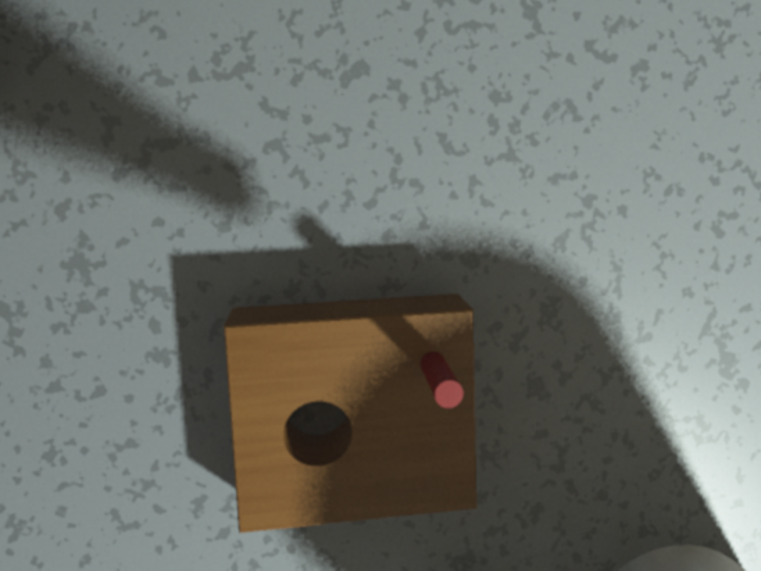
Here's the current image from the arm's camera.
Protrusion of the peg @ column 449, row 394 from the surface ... 2cm
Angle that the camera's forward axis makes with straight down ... 13 degrees
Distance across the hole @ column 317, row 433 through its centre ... 2cm
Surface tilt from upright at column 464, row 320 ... 89 degrees
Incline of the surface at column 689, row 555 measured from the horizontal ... 83 degrees
